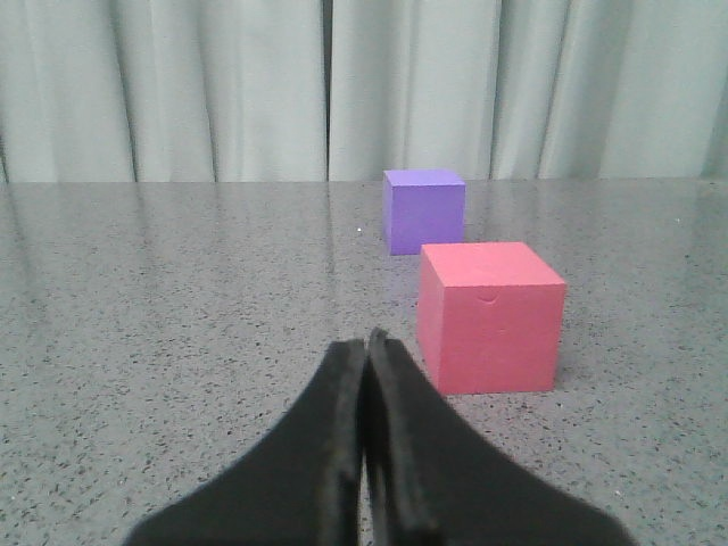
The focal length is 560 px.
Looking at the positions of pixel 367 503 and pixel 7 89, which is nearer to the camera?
pixel 367 503

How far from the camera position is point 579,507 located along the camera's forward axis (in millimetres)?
63

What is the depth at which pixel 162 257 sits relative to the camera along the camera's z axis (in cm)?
46.5

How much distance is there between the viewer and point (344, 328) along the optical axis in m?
0.349

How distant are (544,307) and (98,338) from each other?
25.7 cm

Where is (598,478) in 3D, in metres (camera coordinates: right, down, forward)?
(0.095, 0.094, 0.230)

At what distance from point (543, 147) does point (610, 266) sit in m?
0.321

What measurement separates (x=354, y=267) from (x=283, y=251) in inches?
2.79

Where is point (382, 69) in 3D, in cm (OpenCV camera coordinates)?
(2.2, -22.1, 69.6)

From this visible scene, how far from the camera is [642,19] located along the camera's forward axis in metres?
0.689

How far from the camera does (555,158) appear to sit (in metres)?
0.726

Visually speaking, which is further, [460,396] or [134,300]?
[134,300]

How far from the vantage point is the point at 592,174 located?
0.754 m

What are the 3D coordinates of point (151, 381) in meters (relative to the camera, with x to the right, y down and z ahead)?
(-0.112, 0.070, 0.294)

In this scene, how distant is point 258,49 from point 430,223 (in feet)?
1.149

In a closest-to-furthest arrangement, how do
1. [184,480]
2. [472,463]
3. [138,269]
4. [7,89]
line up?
1. [472,463]
2. [184,480]
3. [138,269]
4. [7,89]

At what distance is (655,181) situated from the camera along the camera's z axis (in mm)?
725

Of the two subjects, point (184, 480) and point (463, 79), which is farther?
point (463, 79)

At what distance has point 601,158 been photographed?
2.462ft

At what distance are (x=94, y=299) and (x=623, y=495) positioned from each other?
340mm

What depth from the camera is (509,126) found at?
0.712 m

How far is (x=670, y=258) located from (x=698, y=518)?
0.976 feet

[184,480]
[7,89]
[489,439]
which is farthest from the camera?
[7,89]
